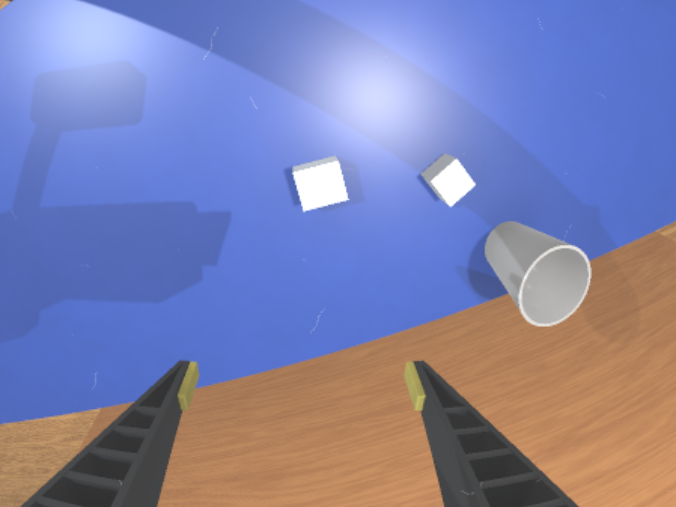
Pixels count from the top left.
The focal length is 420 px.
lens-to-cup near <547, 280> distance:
40 centimetres
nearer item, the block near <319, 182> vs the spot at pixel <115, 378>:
the block near <319, 182>
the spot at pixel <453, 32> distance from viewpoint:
35 centimetres
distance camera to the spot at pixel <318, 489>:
64 centimetres
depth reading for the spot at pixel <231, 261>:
41 centimetres
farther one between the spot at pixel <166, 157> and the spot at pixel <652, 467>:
the spot at pixel <652, 467>
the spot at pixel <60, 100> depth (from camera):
33 centimetres
